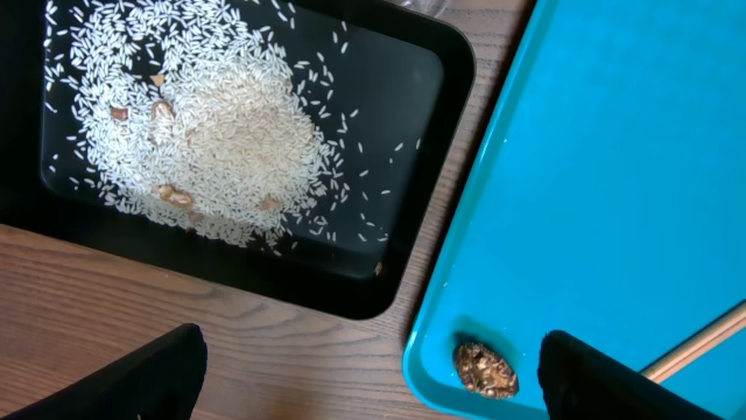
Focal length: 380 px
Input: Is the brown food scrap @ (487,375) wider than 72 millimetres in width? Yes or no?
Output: No
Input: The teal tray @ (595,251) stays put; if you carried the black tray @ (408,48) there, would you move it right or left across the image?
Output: Right
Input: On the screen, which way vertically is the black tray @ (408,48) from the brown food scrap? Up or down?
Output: Up
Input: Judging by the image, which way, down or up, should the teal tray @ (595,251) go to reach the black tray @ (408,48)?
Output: Up
